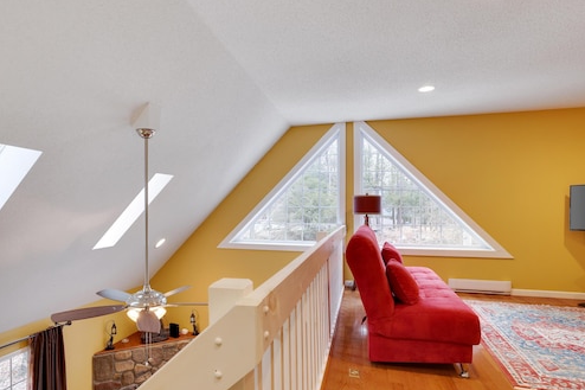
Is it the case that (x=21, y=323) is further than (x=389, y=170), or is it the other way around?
(x=389, y=170)

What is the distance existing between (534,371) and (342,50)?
8.95 ft

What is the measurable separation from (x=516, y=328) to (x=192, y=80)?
3672 mm

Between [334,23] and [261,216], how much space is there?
3.64 m

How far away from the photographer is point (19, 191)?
7.63 feet

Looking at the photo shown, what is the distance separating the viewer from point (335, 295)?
11.2 feet

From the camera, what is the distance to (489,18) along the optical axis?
255 centimetres

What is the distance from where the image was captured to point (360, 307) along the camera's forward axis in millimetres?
3906

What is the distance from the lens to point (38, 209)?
259cm

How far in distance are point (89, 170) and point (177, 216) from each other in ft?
6.63

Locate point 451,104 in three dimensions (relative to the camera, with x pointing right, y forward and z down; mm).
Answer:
(1943, 4561, -1101)

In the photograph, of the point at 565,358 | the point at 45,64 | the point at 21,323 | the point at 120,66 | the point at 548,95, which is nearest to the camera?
the point at 45,64

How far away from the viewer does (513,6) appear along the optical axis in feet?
7.95

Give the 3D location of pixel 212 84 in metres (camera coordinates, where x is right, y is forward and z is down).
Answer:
(-0.70, 3.01, -0.94)

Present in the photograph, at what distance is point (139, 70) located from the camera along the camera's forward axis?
91.1 inches

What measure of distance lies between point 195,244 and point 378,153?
128 inches

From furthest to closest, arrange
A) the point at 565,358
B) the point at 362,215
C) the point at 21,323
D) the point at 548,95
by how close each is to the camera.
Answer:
the point at 362,215, the point at 548,95, the point at 21,323, the point at 565,358

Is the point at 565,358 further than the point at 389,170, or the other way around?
the point at 389,170

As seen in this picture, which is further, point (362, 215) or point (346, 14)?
point (362, 215)

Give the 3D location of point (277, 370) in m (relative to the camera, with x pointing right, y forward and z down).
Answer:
(-0.05, 1.01, 0.51)

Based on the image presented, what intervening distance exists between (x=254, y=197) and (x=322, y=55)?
3.01 meters

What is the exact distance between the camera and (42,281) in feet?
11.1

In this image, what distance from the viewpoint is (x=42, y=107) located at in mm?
2002
